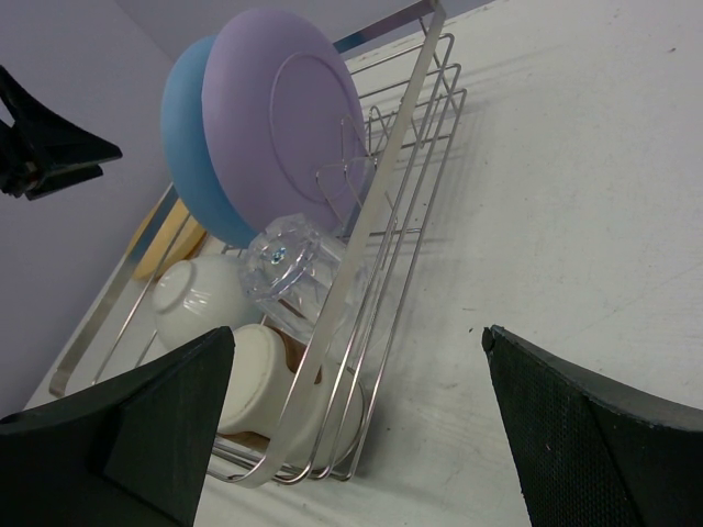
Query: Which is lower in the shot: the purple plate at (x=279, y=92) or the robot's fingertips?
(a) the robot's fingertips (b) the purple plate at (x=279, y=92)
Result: a
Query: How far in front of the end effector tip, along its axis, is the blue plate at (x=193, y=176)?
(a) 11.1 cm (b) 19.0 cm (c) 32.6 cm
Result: b
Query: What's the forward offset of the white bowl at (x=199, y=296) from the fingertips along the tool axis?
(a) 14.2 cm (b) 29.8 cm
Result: a
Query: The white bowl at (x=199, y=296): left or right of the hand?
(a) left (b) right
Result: a
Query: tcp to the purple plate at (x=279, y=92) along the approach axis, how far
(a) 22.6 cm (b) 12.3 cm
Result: a
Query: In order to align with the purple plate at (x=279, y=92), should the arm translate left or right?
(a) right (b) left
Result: b
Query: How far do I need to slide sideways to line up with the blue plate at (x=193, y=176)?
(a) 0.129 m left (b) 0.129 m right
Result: a
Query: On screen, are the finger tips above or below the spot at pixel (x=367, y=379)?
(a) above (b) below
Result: a
